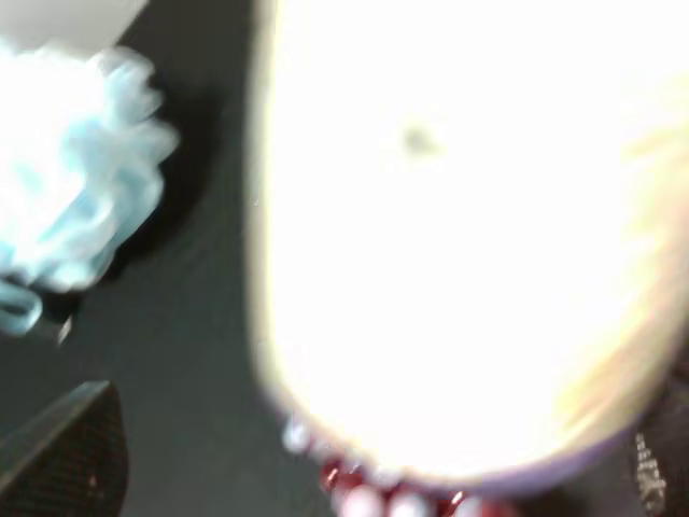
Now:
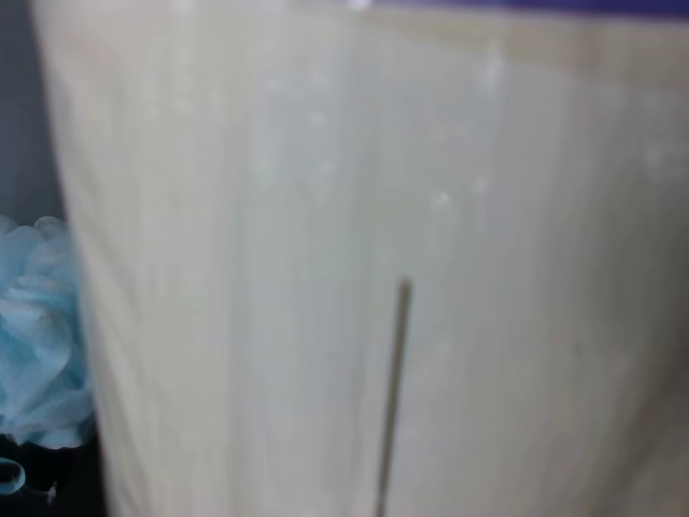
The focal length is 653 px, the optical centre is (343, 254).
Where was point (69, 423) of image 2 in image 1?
[83, 254]
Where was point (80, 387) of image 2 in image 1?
[91, 217]
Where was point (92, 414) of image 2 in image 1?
[101, 249]
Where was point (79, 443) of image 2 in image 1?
[89, 279]
